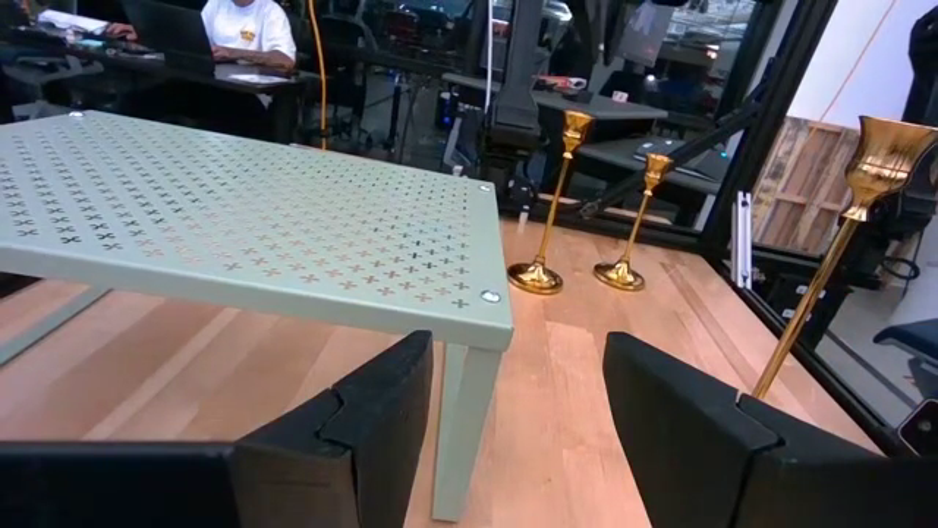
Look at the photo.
What is the projected distance from the fingertips to the green stand near x=251, y=206 along the approach direction? A rough figure will do. Don't use digits. One hundred sixty-one millimetres
Compute the lateral displacement of the green stand near x=251, y=206 from the center of the fingertips. A rough figure will do. Don't use digits. One hundred thirty-four millimetres left
